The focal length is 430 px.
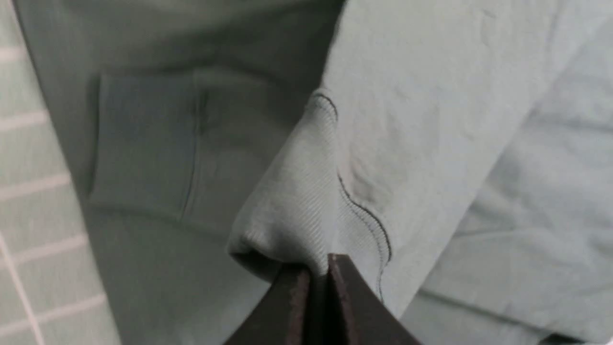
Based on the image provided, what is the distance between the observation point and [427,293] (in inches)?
13.36

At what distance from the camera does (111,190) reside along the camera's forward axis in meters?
0.27

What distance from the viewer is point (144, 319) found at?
0.27 m

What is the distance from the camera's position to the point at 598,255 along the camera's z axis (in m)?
0.40

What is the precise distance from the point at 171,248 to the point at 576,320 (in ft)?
1.16

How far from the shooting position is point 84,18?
0.857ft

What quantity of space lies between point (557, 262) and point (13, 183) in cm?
41.6

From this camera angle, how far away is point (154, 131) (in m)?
0.28

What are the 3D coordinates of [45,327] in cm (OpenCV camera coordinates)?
(-15.5, 8.8, 25.6)

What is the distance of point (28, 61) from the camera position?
0.834 ft

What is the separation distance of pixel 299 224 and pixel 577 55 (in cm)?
37.7

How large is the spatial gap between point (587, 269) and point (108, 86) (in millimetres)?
419

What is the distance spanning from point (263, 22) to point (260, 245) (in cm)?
21.5

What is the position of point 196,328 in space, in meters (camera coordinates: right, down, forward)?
(-0.073, 0.099, 0.284)

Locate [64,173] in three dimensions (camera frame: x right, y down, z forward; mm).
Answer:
(-146, -3, 260)

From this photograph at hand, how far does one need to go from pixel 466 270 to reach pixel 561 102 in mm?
174

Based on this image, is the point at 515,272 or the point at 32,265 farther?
the point at 515,272

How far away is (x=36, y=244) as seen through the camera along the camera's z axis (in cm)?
25.5

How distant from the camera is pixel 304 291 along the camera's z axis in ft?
0.31

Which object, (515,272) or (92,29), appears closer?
(92,29)

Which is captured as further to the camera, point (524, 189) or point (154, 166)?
point (524, 189)
